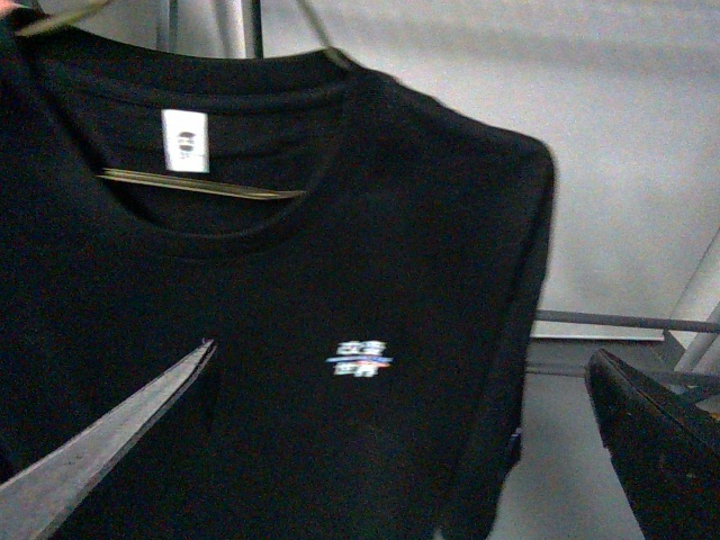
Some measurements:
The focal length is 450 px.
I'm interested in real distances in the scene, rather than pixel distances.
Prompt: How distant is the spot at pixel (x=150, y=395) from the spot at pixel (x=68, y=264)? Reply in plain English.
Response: I get 21.7cm.

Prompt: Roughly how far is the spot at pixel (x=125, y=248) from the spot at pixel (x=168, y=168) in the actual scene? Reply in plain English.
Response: About 5.1cm apart.

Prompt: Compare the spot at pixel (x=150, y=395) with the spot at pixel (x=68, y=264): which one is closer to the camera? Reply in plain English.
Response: Looks like the spot at pixel (x=150, y=395).

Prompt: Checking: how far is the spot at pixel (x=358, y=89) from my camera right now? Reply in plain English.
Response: I'd estimate 22.8cm.

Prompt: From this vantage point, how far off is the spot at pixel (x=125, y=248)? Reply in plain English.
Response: It's roughly 24.7cm from the lens.

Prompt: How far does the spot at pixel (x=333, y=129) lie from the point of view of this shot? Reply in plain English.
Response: Depth: 24.1cm.

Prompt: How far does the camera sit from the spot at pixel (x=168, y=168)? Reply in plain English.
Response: I'd estimate 23.9cm.

